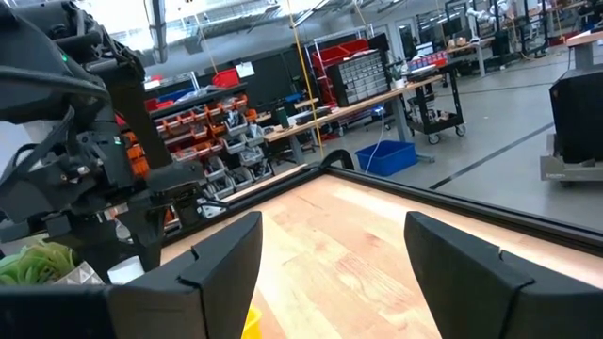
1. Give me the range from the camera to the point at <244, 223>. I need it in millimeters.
About 93 mm.
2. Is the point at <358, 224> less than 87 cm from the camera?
Yes.
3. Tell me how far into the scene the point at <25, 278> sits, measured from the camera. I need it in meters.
About 0.350 m.
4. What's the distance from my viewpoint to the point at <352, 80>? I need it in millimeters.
About 2659 mm.
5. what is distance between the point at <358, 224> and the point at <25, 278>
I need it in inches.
About 17.5 in.
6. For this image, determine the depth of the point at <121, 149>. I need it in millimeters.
About 288 mm.
